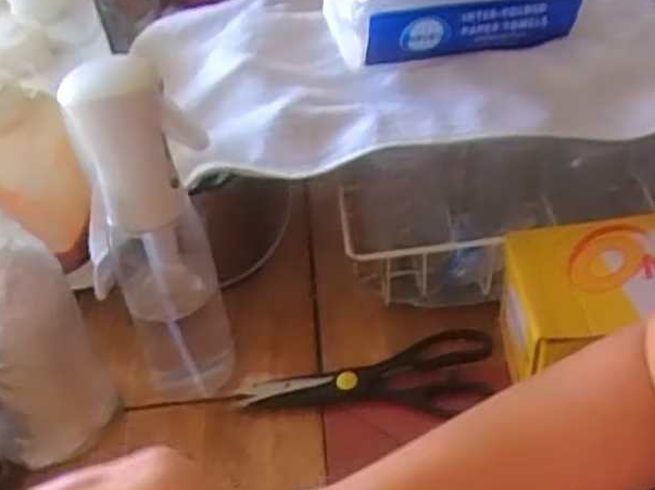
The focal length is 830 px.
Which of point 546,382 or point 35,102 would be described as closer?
point 546,382

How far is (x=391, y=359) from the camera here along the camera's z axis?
672 mm

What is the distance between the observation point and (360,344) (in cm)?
69.9

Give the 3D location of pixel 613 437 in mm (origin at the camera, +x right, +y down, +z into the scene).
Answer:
(140, 94, 394)

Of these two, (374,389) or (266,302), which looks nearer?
(374,389)

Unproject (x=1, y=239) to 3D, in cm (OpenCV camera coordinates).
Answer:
(-18.5, -0.3, 49.5)

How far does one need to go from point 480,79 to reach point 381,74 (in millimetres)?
81

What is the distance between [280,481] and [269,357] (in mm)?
119

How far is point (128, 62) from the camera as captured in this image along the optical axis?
19.95 inches

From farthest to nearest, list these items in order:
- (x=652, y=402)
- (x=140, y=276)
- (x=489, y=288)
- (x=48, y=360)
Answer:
(x=489, y=288)
(x=140, y=276)
(x=48, y=360)
(x=652, y=402)

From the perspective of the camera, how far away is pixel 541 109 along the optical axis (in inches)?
24.41

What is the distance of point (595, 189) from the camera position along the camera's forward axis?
0.670 metres

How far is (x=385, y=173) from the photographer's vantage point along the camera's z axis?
61.6 centimetres

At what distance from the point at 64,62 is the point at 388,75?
0.269 m

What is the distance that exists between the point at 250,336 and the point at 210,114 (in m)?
0.188

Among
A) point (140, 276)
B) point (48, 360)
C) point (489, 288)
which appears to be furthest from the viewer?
point (489, 288)

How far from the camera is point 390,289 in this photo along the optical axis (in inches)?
27.22

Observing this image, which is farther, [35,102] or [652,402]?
[35,102]

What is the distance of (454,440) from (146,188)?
0.257 meters

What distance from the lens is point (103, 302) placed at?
0.705 metres

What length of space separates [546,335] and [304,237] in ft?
0.987

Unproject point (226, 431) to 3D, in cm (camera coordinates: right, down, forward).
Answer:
(-7.6, 14.2, 64.4)

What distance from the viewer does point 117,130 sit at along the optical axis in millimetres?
502
